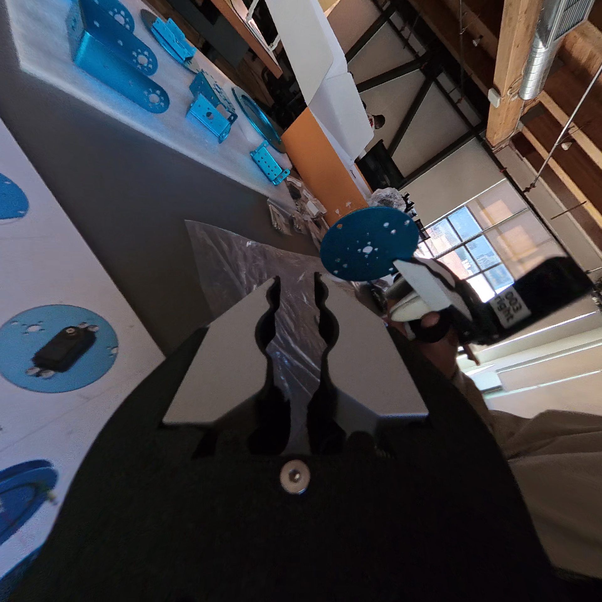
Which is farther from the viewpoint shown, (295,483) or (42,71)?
(42,71)

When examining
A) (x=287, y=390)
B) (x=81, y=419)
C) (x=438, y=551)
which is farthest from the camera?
(x=287, y=390)

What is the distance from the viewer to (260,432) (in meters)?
0.165

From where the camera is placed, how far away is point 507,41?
3.128 metres

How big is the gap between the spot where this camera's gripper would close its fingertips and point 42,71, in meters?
0.214

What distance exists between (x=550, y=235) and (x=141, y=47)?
6899mm

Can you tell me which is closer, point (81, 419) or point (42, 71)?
point (81, 419)

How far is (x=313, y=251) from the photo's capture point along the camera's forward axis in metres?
0.395

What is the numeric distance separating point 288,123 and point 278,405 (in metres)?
3.719

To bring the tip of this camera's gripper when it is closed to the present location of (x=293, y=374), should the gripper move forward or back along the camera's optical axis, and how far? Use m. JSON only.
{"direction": "forward", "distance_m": 0.066}

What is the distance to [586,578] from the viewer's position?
18.8cm

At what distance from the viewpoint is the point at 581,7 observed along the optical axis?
2.313 m

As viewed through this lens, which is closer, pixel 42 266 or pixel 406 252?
pixel 42 266

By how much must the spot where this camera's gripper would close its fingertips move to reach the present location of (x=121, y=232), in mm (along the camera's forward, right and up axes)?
(5, -112, 28)

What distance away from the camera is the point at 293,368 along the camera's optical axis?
223 mm

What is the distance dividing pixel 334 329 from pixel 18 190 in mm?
168

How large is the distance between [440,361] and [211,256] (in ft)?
0.870

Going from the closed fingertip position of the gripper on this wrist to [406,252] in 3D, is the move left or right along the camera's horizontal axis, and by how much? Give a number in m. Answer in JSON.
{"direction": "right", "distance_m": 0.091}

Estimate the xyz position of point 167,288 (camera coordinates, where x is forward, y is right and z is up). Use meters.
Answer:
(0.163, -0.086, 0.008)

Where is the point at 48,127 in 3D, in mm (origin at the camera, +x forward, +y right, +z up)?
(153, -153, 105)

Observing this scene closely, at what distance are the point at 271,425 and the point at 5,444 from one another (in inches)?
4.95

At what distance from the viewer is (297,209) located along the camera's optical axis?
0.415m

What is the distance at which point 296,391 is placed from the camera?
0.212 metres

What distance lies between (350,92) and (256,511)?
1021 millimetres

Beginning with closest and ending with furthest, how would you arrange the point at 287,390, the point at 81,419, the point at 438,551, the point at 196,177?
the point at 438,551 → the point at 81,419 → the point at 287,390 → the point at 196,177

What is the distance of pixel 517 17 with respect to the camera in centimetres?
278.4

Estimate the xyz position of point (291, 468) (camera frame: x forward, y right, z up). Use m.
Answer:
(0.052, -0.002, -0.034)
